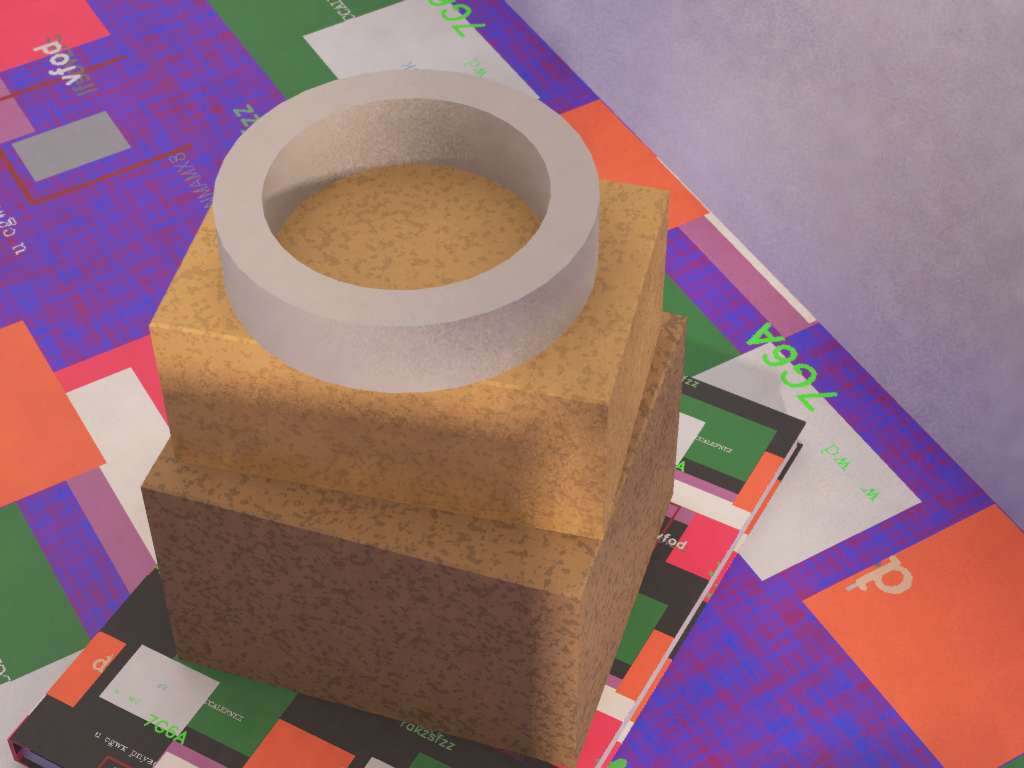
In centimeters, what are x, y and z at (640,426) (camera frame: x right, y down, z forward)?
(3.7, 1.2, 57.6)

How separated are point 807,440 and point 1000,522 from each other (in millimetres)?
72

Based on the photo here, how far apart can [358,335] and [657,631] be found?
7.20 inches

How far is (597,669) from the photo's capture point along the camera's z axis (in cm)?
59.3

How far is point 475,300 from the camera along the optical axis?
0.498 metres

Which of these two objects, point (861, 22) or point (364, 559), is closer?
point (364, 559)

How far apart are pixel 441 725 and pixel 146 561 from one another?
12.8cm

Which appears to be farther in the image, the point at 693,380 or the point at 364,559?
the point at 693,380

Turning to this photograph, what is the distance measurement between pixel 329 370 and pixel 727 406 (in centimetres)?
22.4

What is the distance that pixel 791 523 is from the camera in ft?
2.219

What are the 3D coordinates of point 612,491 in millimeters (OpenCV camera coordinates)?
(28, 30, 549)

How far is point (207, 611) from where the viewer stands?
0.598 metres

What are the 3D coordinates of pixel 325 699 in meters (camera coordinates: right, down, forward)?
(-0.057, 0.097, 0.613)

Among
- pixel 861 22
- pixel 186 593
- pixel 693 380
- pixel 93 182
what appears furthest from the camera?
pixel 93 182

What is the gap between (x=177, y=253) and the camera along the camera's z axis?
0.770m

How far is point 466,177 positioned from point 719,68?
7.87 inches

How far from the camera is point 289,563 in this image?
1.858ft

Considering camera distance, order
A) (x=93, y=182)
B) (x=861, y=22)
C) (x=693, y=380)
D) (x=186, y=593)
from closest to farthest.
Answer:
(x=186, y=593) → (x=861, y=22) → (x=693, y=380) → (x=93, y=182)

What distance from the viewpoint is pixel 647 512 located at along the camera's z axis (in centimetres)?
62.0

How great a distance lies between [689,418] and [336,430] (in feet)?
0.614

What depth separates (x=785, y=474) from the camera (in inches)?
27.21

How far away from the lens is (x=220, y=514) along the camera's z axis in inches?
22.04
